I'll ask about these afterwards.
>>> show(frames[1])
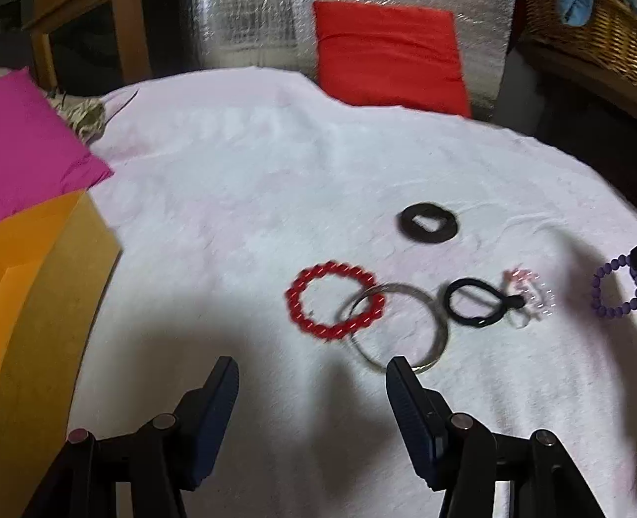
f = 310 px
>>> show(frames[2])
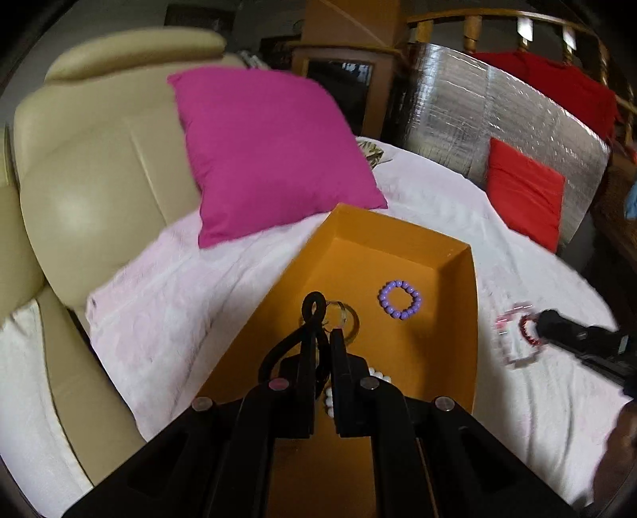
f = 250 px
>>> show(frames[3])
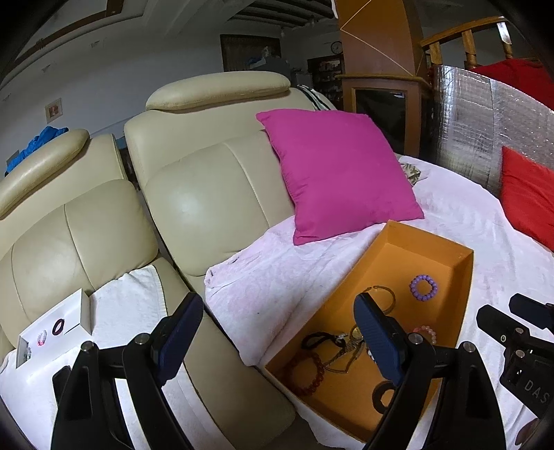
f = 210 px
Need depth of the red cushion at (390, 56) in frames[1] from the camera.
The red cushion at (390, 56) in frames[1] sits about 63.1 cm away.

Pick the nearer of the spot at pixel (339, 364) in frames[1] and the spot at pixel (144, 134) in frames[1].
I'd say the spot at pixel (339, 364) in frames[1].

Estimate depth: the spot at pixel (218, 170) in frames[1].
The spot at pixel (218, 170) in frames[1] sits about 32.8 cm away.

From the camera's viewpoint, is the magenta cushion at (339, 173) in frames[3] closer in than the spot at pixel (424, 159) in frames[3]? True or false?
true

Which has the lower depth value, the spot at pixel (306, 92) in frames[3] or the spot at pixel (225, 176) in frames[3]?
Should be the spot at pixel (225, 176) in frames[3].

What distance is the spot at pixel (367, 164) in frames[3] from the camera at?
That's 47.7 cm.

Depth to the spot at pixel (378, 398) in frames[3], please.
The spot at pixel (378, 398) in frames[3] sits about 19.3 cm away.

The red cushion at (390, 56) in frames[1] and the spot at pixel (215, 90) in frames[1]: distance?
About 44.9 cm, straight-line.

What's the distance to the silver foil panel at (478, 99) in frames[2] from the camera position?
Somewhere near 65.7 cm.

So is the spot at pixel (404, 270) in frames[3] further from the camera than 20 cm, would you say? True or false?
true

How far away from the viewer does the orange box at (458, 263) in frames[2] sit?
The camera is 30.2 cm from the orange box at (458, 263) in frames[2].

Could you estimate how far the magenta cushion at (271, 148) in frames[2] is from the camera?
Maybe 34.6 cm.

